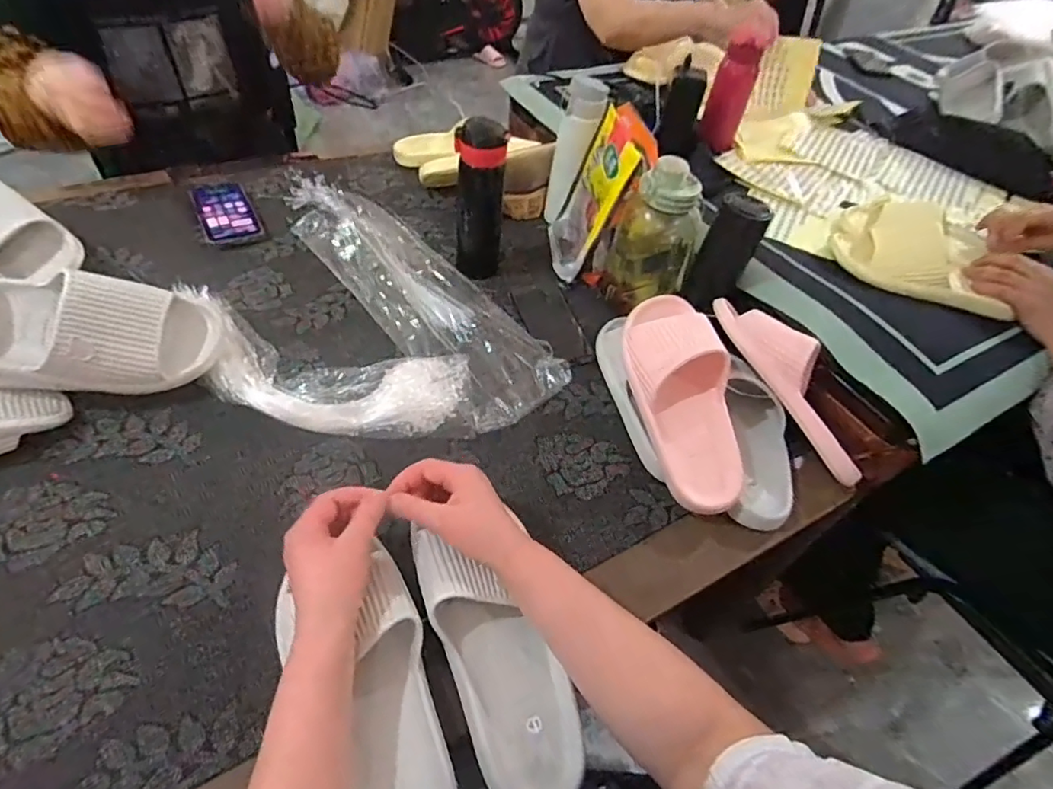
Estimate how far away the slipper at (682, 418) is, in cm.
62.2
